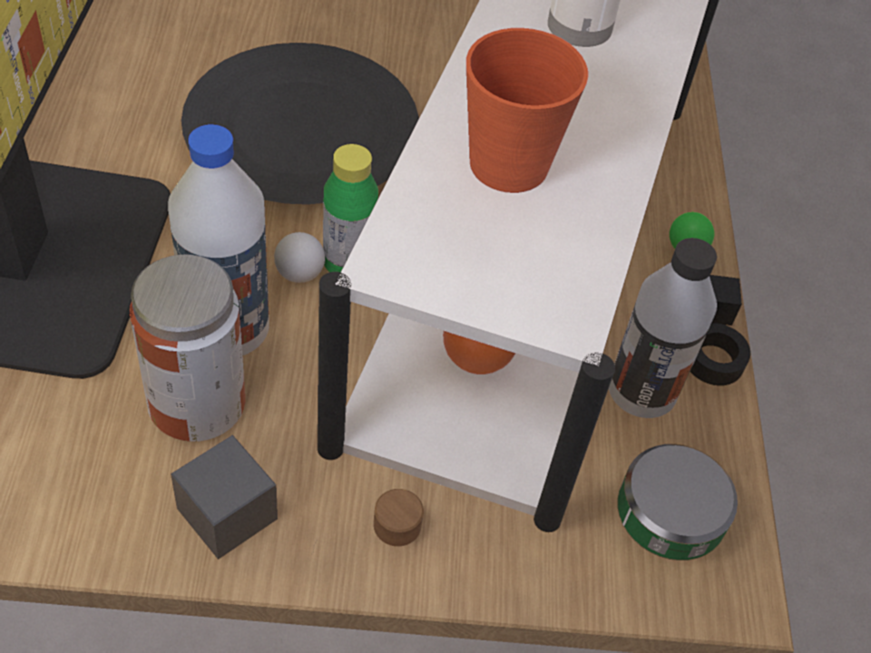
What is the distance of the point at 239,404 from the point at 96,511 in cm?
13.0

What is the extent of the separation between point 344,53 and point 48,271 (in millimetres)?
380

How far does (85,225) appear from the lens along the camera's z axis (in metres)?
1.01

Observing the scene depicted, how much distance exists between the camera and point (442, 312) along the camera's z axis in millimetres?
745

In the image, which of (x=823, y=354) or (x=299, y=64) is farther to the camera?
(x=823, y=354)

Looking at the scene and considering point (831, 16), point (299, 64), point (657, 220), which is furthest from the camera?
point (831, 16)

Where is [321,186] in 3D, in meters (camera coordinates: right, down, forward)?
(-0.103, -0.127, 1.065)

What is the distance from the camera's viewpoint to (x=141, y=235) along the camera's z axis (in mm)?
1012

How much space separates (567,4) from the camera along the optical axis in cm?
89.7

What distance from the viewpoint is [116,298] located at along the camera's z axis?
0.97 m

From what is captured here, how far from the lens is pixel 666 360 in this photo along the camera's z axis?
890 millimetres

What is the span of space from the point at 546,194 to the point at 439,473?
228mm

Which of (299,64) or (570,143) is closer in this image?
(570,143)

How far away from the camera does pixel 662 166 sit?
3.726ft

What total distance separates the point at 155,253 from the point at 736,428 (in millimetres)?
511

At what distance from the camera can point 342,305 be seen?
2.476ft

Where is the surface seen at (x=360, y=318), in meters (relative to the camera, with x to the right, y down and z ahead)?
(-0.063, -0.007, 0.989)

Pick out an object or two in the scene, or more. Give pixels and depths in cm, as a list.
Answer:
- bottle [224, 225]: 83.6 cm
- can [677, 501]: 86.5 cm
